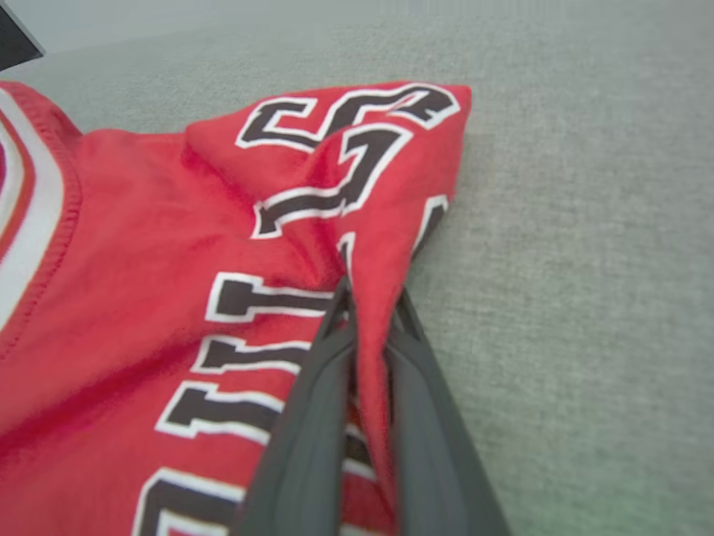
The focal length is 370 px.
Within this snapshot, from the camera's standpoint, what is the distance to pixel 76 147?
149mm

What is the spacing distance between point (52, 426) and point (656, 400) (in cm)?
14.5

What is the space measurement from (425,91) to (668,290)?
8.6 centimetres

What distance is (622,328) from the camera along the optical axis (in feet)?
0.28

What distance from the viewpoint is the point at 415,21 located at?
218mm

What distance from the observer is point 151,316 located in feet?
0.32

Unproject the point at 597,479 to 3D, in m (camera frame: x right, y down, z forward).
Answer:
(0.050, 0.044, 0.072)

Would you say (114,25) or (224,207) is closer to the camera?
(224,207)

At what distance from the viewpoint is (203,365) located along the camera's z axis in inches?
3.73

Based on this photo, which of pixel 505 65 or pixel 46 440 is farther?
pixel 505 65

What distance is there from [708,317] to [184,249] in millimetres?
139

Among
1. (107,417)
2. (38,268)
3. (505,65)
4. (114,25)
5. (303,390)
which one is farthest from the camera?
(114,25)

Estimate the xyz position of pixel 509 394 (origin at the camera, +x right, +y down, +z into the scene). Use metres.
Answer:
(0.036, 0.030, 0.084)

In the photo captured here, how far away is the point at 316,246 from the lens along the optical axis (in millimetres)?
100

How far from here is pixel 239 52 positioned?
244 millimetres

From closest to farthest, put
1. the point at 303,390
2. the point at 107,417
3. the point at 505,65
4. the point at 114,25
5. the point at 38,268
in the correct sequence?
the point at 303,390 → the point at 107,417 → the point at 38,268 → the point at 505,65 → the point at 114,25

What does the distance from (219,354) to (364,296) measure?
1.70 inches

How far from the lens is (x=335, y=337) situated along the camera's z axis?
78mm

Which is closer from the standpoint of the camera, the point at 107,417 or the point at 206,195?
the point at 107,417

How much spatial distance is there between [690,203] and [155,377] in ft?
0.52

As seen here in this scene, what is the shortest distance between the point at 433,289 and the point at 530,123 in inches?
3.19

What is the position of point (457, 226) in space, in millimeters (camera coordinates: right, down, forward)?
(32, -13, 113)

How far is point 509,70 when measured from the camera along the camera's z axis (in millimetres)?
158
